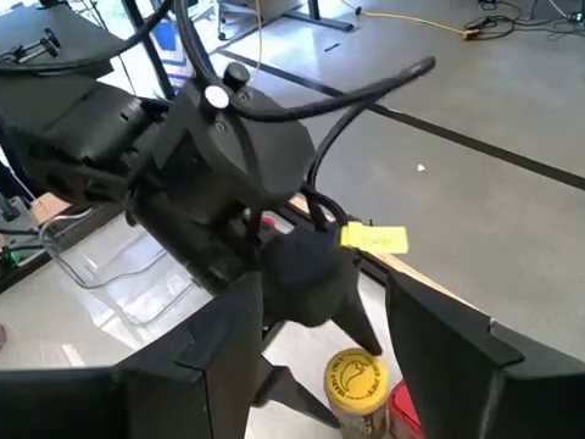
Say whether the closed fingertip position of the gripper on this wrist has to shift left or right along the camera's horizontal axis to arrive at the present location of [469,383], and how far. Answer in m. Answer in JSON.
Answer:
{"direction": "right", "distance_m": 0.019}

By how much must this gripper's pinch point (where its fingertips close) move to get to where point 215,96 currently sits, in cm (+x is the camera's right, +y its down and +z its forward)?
(-4.9, -7.9, 8.6)

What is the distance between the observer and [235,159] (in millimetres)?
193

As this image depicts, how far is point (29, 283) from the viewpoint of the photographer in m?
0.60

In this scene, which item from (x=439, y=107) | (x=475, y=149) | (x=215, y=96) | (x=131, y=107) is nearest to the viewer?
(x=215, y=96)

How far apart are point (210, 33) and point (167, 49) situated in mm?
887

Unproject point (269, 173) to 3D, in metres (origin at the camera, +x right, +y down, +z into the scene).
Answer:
(-0.011, -0.023, 0.201)

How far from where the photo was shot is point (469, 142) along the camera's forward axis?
1.94 m

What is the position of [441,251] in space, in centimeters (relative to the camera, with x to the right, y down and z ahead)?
(57.9, 12.5, 153.2)

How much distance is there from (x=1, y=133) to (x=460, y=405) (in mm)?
284

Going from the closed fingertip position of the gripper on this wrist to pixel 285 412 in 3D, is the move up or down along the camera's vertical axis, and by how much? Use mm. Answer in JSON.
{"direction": "down", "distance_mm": 179}

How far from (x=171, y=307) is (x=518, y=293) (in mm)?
1273

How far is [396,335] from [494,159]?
6.491 ft

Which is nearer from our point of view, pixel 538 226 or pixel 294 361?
pixel 294 361

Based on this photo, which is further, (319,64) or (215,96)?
(319,64)

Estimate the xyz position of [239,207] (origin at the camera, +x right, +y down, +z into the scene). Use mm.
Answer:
(-30, -7, 226)

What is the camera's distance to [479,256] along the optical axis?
58.62 inches

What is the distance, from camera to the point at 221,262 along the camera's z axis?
25.2cm

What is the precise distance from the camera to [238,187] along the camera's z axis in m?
0.20

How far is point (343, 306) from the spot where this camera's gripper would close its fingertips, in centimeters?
20.1

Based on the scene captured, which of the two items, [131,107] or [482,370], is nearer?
[482,370]

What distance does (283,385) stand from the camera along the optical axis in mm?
252

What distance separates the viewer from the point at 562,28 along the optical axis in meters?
2.51

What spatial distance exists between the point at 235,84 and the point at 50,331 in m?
0.49

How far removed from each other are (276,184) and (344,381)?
0.606 feet

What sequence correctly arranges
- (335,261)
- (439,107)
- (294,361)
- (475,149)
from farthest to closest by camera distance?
(439,107) > (475,149) > (294,361) > (335,261)

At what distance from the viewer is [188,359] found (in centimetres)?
6.1
